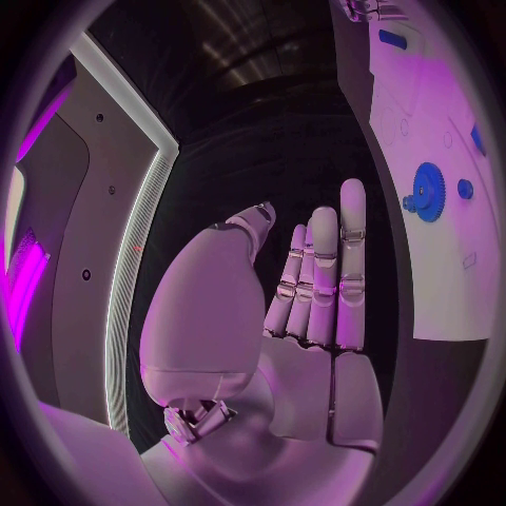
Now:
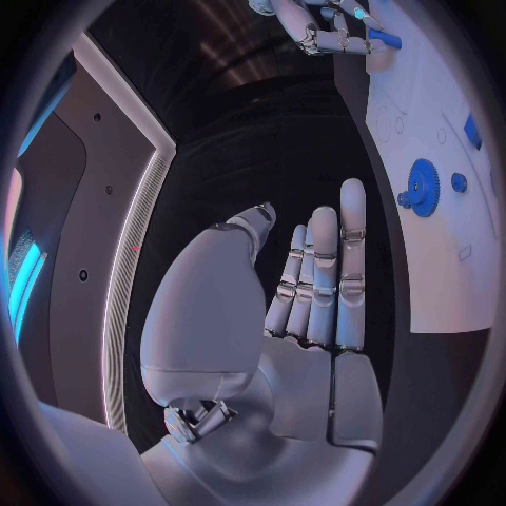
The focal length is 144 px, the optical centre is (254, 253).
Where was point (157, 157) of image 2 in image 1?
[160, 157]
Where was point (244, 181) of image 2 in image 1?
[246, 182]
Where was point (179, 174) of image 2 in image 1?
[182, 174]
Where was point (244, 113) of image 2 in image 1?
[246, 113]
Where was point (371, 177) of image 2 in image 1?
[375, 179]
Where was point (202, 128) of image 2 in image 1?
[205, 128]
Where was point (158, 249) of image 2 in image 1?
[161, 249]
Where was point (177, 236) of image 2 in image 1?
[180, 236]
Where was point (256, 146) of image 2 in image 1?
[259, 146]
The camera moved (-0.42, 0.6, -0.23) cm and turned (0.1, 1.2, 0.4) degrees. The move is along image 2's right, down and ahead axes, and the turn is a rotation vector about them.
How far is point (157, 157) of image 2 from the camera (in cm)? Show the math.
Match in image 1: (160, 157)
Lens distortion: too large to triangulate
Depth ≈ 126.1 cm
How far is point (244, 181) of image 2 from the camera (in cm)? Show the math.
Match in image 1: (246, 182)
Lens distortion: too large to triangulate
Depth ≈ 83.8 cm
